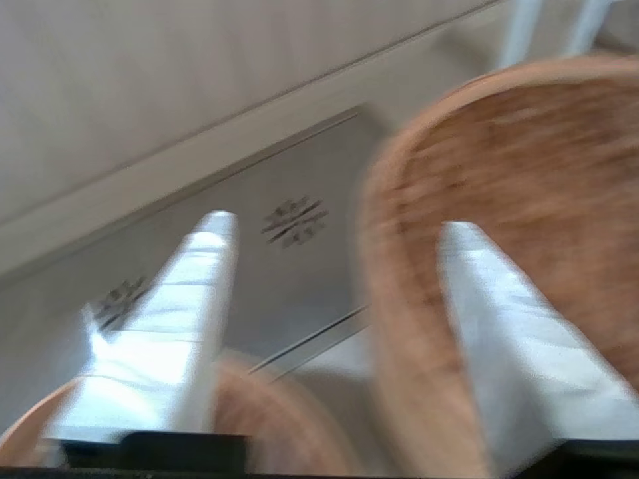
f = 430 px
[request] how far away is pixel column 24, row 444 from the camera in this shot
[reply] Roughly 28.5 centimeters.
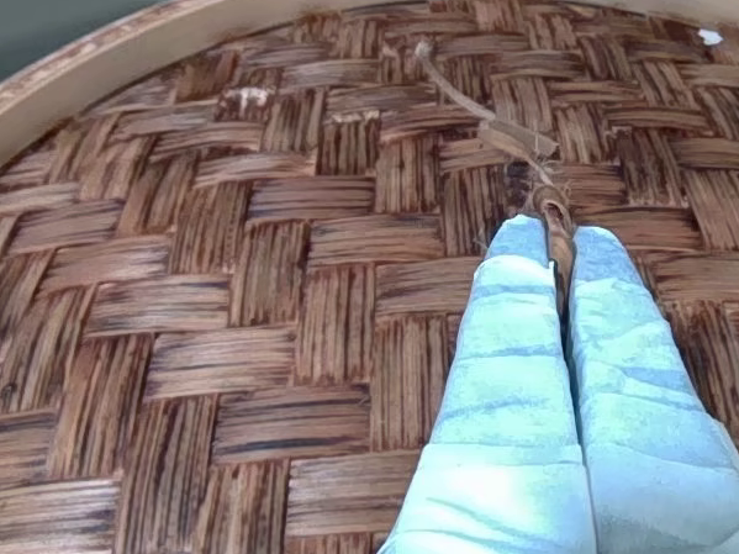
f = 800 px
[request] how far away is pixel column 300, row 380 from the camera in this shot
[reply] Roughly 15.8 centimeters.
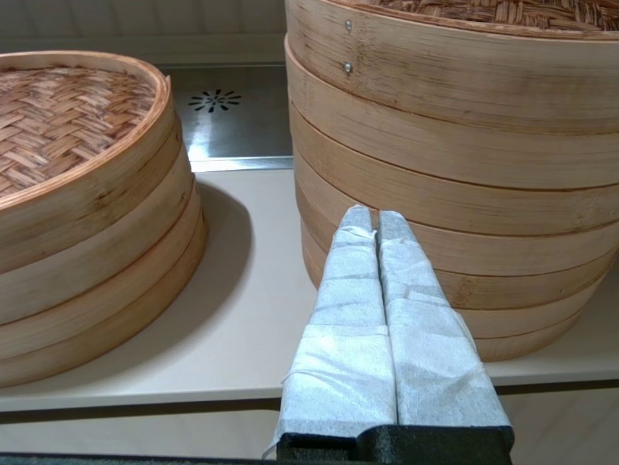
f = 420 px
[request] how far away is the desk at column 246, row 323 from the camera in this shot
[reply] Roughly 33.8 centimeters.
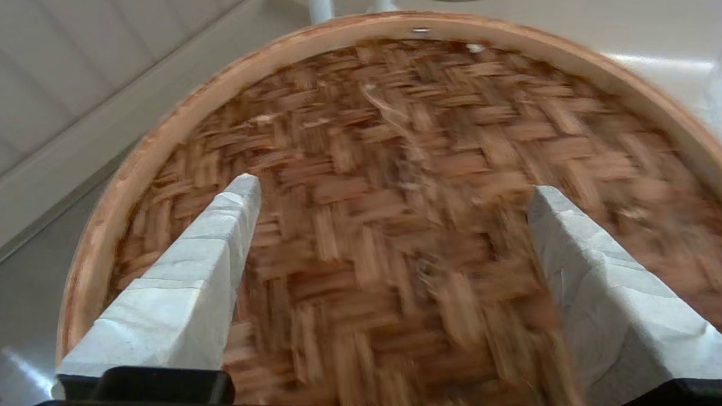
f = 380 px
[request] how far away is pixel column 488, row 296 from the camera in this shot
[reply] Roughly 13.4 centimeters.
